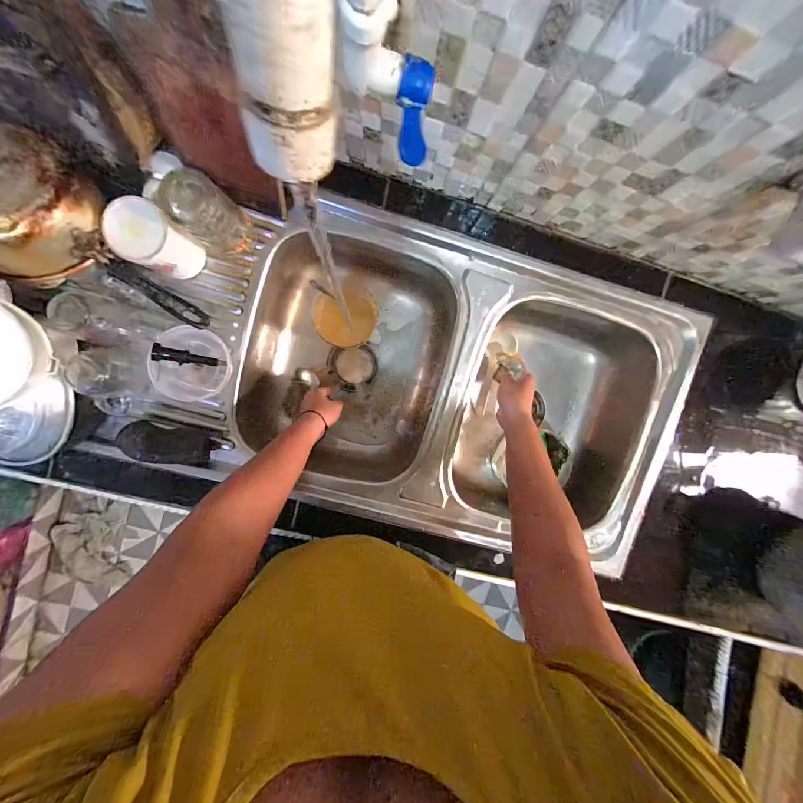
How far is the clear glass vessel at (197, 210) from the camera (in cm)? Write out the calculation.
Opposite edges: (165, 174), (246, 250)
Physical size: about 15.7 cm
Apparent size = sqrt((246 - 165)^2 + (250 - 174)^2) = 111 px
Focal length: about 340 px
Depth = focal length * physical size / apparent size = 340 * 15.7 / 111 = 48.1 cm
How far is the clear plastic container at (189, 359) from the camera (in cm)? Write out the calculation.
Opposite edges: (147, 364), (231, 364)
Physical size: about 13.2 cm
Apparent size = 231 - 147 = 84 px
Depth = focal length * physical size / apparent size = 340 * 13.2 / 84 = 53.4 cm
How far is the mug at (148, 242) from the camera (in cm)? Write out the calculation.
Opposite edges: (109, 203), (193, 278)
Physical size: about 15.9 cm
Apparent size = sqrt((193 - 109)^2 + (278 - 203)^2) = 113 px
Depth = focal length * physical size / apparent size = 340 * 15.9 / 113 = 47.8 cm
